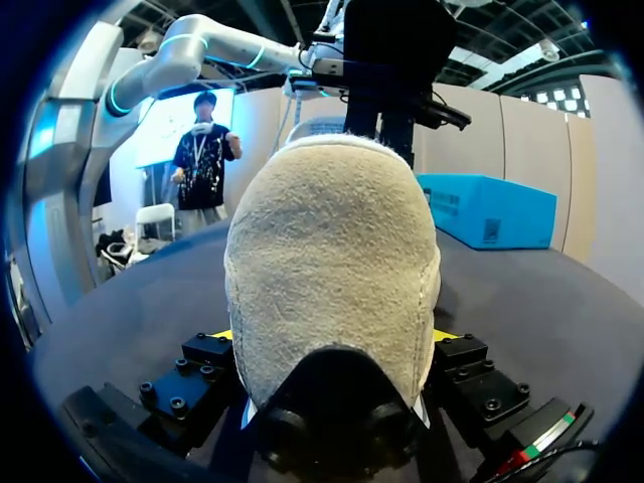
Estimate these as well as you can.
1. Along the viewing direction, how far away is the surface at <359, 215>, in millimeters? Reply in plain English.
Measured from the camera, the surface at <359, 215> is 60 mm away.
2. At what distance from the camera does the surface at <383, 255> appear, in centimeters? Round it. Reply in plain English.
The surface at <383, 255> has a depth from the camera of 6 cm.
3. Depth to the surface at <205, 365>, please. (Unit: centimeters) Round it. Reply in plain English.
The surface at <205, 365> sits 6 cm from the camera.
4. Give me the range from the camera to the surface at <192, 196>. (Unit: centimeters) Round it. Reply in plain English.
The distance from the camera to the surface at <192, 196> is 126 cm.
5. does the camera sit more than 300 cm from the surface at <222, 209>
no
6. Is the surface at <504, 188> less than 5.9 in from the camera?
no
